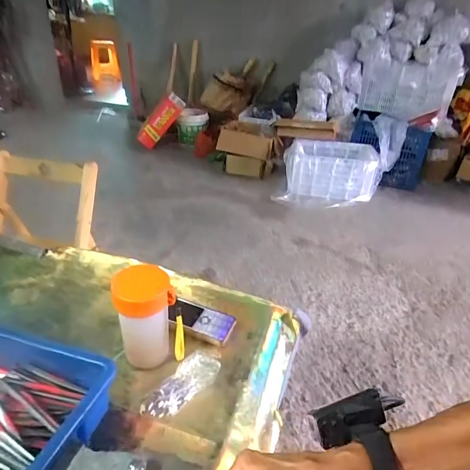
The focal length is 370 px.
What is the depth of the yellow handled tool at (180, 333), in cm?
50.5
